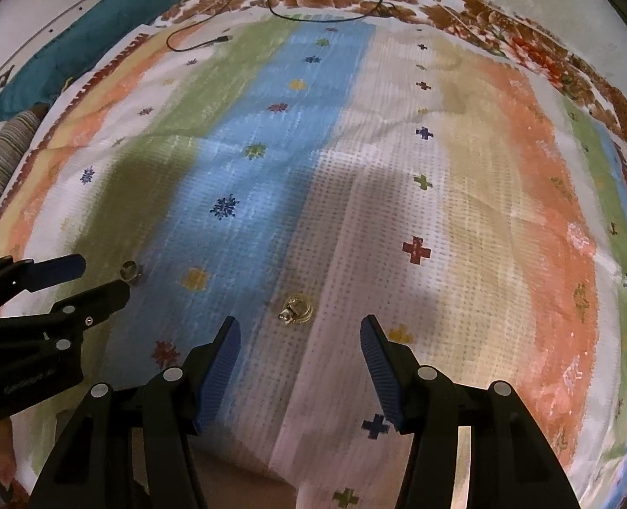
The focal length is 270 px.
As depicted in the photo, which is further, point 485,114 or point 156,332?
point 485,114

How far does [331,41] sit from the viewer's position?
293 mm

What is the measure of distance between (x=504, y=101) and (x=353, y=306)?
1.135 ft

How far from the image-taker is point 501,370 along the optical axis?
13.8cm

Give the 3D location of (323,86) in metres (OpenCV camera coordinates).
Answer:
(0.012, -0.181, 0.247)

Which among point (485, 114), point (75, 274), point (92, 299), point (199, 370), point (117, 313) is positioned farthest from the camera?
point (485, 114)

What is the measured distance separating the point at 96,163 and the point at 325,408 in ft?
1.070

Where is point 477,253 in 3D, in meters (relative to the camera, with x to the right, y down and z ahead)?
(0.119, -0.001, 0.167)

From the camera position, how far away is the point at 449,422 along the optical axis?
5.4 centimetres

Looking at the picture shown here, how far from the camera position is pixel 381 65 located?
26.6 cm

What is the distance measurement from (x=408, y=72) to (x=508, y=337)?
1.025ft

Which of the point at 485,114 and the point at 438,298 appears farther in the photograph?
the point at 485,114

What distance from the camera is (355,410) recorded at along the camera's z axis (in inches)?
5.32

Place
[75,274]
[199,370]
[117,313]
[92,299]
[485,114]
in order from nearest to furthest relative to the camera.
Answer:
[199,370]
[92,299]
[75,274]
[117,313]
[485,114]

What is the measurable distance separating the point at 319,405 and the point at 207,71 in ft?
1.280

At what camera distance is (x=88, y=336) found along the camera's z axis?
0.487ft

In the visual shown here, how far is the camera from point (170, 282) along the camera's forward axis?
171mm

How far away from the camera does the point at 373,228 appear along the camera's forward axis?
0.177m

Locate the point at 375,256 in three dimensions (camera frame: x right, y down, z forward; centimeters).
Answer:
(4.0, 0.1, 17.0)

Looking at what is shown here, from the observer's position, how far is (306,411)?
13.7 centimetres

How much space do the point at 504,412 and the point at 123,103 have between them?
18.89 inches

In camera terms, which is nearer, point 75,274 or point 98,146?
point 75,274

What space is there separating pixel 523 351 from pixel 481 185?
0.137 metres
